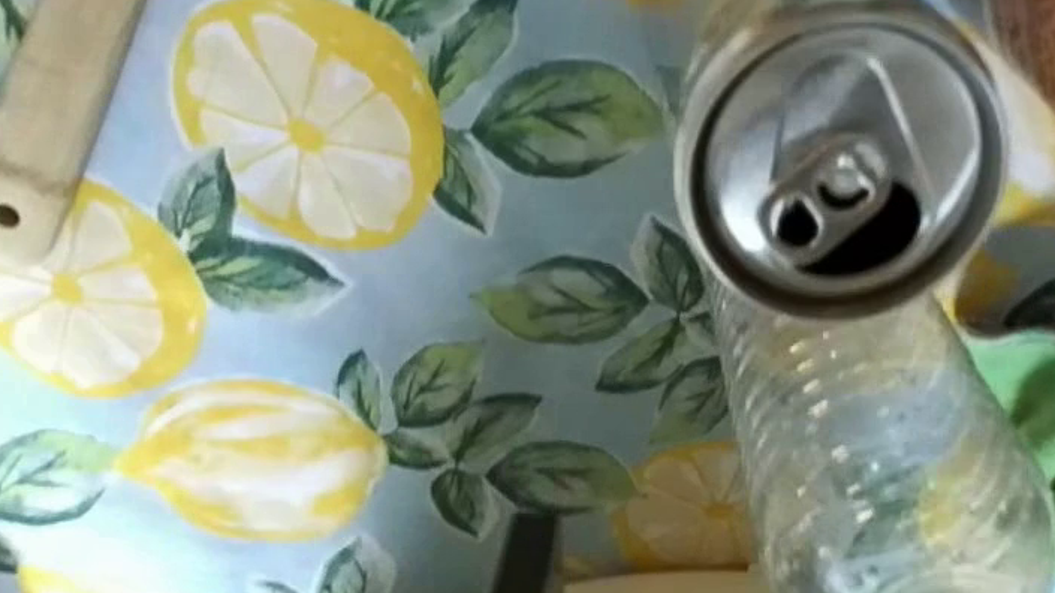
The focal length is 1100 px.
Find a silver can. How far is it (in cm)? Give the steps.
Position in the image: (838, 131)
Edge pixels: (680, 114), (994, 89)
Apparent span = √((994 - 680)² + (114 - 89)²) = 315 px
Real span ≈ 5.1 cm
Depth = focal length × real span / apparent span = 1100 × 5.1 / 315 = 17.8 cm
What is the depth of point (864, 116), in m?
0.179
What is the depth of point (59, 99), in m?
0.311
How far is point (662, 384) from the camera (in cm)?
37.9
